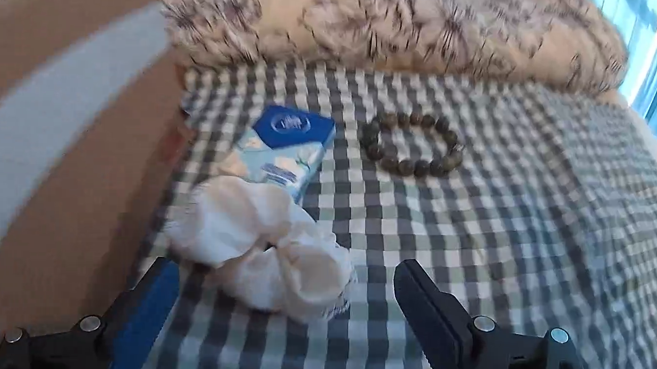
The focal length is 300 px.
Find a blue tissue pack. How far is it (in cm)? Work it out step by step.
Location: (283, 149)
Opposite edges: (244, 133), (320, 162)
Apparent size = √((320 - 244)² + (162 - 133)²) = 81 px
True size ≈ 5.5 cm
Depth = focal length · true size / apparent size = 300 · 5.5 / 81 = 20.4 cm
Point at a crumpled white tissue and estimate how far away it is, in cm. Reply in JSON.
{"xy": [259, 241], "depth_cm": 13.2}
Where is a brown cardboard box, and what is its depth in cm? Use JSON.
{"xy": [27, 137], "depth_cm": 7.0}
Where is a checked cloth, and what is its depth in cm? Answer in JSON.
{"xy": [494, 261], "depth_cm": 14.3}
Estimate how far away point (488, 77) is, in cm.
26.3
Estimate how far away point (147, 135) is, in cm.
14.6
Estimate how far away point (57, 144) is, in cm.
8.4
